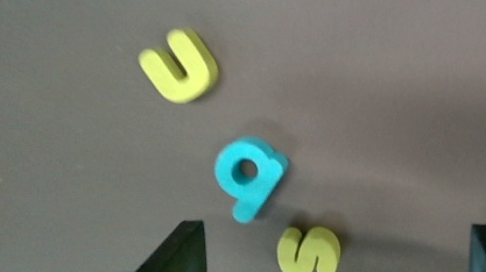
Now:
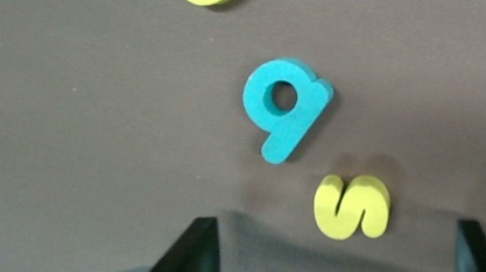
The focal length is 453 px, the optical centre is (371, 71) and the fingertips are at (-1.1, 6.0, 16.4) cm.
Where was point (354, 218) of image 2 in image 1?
[310, 263]
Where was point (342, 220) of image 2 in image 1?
[300, 265]
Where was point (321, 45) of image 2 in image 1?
[276, 126]
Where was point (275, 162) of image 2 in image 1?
[243, 221]
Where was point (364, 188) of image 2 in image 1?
[316, 240]
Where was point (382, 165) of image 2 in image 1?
[333, 218]
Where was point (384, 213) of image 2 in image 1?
[333, 258]
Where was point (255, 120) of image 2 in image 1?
[226, 189]
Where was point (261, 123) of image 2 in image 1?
[230, 192]
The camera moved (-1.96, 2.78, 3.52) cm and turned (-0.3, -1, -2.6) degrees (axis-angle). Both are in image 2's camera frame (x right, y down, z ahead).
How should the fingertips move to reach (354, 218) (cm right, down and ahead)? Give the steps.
Same point in image 1: (310, 263)
Lens distortion: small
With the camera's turn undone = (310, 263) rotated by (0.3, 1, 2.6) degrees = (310, 257)
Parallax in x = 310 - 354 = -44 px
Pixels from centre = 310 - 371 = -61 px
Depth = (focal length * move right - pixels from centre * move ahead) / parallax = (453 * (-1.96) - (-61) * 3.52) / (-44) = (-887.88 - (-214.72)) / (-44) = -673.16 / (-44) = 15.3 cm
Right of the camera = (x - centre x) * depth / focal length = (354 - 371) * 15.3 / 453 = -0.6 cm
Down from the camera = (y - centre y) * depth / focal length = (218 - 71) * 15.3 / 453 = 5.0 cm
From the fingertips = (right, down, depth) - fingertips = (-0.6, 5.0, 15.3) - (-1.1, 6.0, 16.4) = (0.5, -1.0, -1.1) cm
Would the fingertips close on that exact spot? maybe
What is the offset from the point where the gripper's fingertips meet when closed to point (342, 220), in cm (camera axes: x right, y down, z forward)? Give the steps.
Same point in image 1: (300, 265)
Lens distortion: small
With the camera's turn undone = (300, 265) rotated by (0.3, 1, 2.6) degrees = (300, 258)
Parallax in x = 300 - 342 = -42 px
Pixels from centre = 300 - 371 = -71 px
Depth = (focal length * move right - pixels from centre * move ahead) / parallax = (453 * (-1.96) - (-71) * 3.52) / (-42) = (-887.88 - (-249.92)) / (-42) = -637.96 / (-42) = 15.2 cm
Right of the camera = (x - centre x) * depth / focal length = (342 - 371) * 15.2 / 453 = -1.0 cm
Down from the camera = (y - centre y) * depth / focal length = (220 - 71) * 15.2 / 453 = 5.0 cm
From the fingertips = (right, down, depth) - fingertips = (-1.0, 5.0, 15.2) - (-1.1, 6.0, 16.4) = (0.1, -1.0, -1.2) cm
Would the fingertips close on that exact spot? maybe
